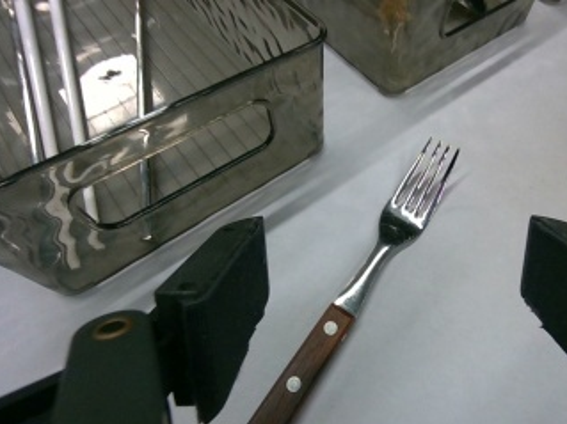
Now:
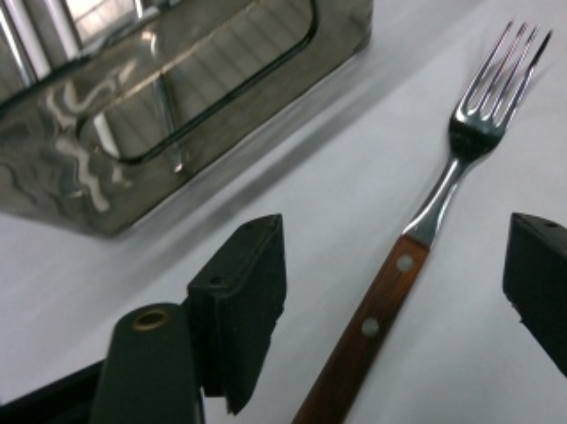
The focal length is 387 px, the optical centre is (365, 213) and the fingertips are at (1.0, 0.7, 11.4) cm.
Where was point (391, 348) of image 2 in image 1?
[314, 408]
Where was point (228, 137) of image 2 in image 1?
[195, 215]
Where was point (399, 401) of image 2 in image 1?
out of view
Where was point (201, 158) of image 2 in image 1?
[169, 231]
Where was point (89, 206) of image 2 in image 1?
[63, 263]
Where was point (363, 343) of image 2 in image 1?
[287, 397]
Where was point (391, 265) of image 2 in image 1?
[319, 330]
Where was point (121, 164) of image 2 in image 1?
[98, 228]
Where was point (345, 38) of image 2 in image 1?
[301, 144]
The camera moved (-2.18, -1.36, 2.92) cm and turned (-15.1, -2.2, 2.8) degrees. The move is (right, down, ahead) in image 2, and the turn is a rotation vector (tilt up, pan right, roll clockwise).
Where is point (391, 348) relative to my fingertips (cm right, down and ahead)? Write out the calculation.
Same point in image 1: (314, 408)
Lens distortion: small
Without the rotation = (314, 408) rotated by (15.1, 2.2, -2.8) degrees = (339, 294)
Shift in y = 294 − 348 = -54 px
Pixels from centre = 294 − 213 = 81 px
Depth = (focal length × move down − pixels from centre × move ahead) / shift = (387 × (-1.36) − 81 × 2.92) / (-54) = (-526.32 − 236.52) / (-54) = -762.84 / (-54) = 14.1 cm
Right of the camera = (x − centre x) × depth / focal length = (391 − 365) × 14.1 / 387 = 0.9 cm
Down from the camera = (y − centre y) × depth / focal length = (348 − 213) × 14.1 / 387 = 4.9 cm
From the fingertips = (right, down, depth) − fingertips = (0.9, 4.9, 14.1) − (1.0, 0.7, 11.4) = (-0.1, 4.2, 2.7) cm
Between the fingers? no
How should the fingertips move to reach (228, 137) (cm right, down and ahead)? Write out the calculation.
Same point in image 1: (195, 215)
Lens distortion: small
Without the rotation = (195, 215) rotated by (15.1, 2.2, -2.8) degrees = (205, 120)
Shift in x = 205 − 228 = -23 px
Pixels from centre = 205 − 365 = -160 px
Depth = (focal length × move right − pixels from centre × move ahead) / shift = (387 × (-2.18) − (-160) × 2.92) / (-23) = (-843.66 − (-467.2)) / (-23) = -376.46 / (-23) = 16.4 cm
Right of the camera = (x − centre x) × depth / focal length = (228 − 365) × 16.4 / 387 = -5.8 cm
Down from the camera = (y − centre y) × depth / focal length = (137 − 213) × 16.4 / 387 = -3.2 cm
From the fingertips = (right, down, depth) − fingertips = (-5.8, -3.2, 16.4) − (1.0, 0.7, 11.4) = (-6.8, -3.9, 5.0) cm
Between the fingers? no
